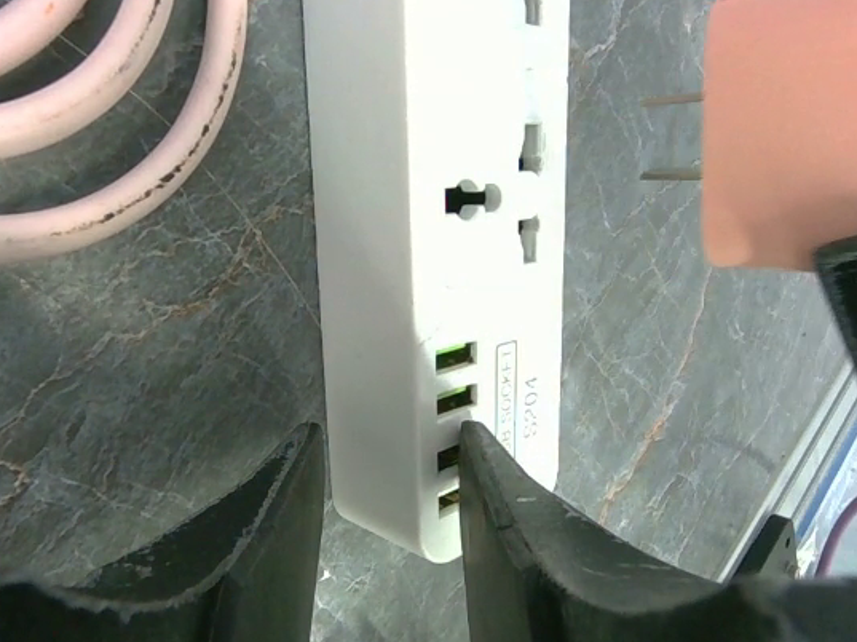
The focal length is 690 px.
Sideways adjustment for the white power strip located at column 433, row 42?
Roughly 0.4 inches right for the white power strip located at column 433, row 42.
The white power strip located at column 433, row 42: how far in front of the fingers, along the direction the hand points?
1.7 inches in the pointing direction.
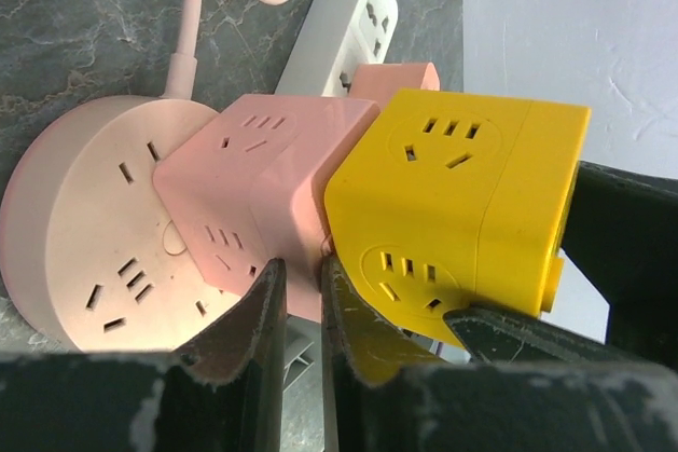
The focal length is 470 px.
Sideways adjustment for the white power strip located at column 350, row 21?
Roughly 1.1 inches right for the white power strip located at column 350, row 21.
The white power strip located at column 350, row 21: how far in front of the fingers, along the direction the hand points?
6.2 inches in the pointing direction.
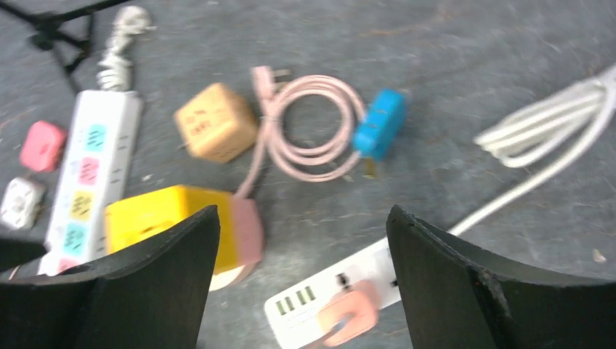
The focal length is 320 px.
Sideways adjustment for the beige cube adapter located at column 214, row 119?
Roughly 3.4 inches left for the beige cube adapter located at column 214, row 119.
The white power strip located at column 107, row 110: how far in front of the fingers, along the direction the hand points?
8.7 inches in the pointing direction.
